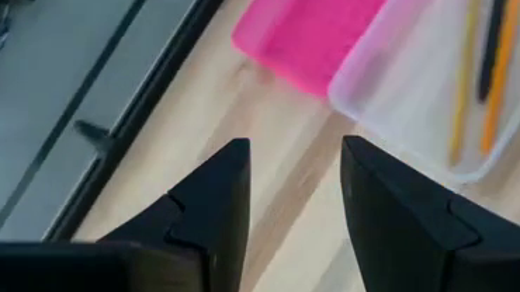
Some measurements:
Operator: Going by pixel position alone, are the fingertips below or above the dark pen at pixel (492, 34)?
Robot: below
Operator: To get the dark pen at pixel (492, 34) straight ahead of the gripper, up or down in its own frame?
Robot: down
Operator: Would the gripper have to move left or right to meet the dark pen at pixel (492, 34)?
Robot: right
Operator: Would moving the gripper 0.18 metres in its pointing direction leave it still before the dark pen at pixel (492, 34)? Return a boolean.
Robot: true
